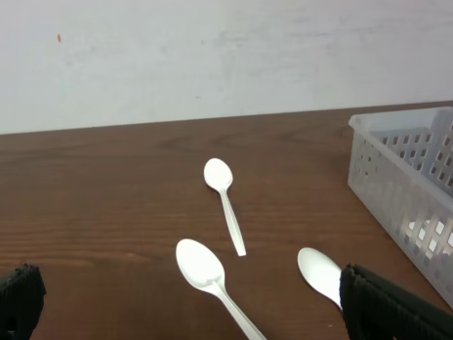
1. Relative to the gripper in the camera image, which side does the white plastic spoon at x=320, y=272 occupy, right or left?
Right
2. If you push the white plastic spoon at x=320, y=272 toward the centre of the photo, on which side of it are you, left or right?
Right
